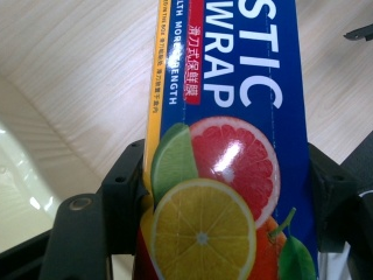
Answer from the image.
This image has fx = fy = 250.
What's the camera depth reading for the plastic wrap box at pixel (x=232, y=145)? Give it in centimeters.
Answer: 8.4
closer one? the point at (x=18, y=75) / the point at (x=72, y=189)
Answer: point at (x=72, y=189)
If I'm looking through this camera, how far away is the point at (x=15, y=264)? Give it in centimeters.
Answer: 6.5
distance from camera to the point at (x=196, y=159)? Give it in centimeters.
Answer: 8.2
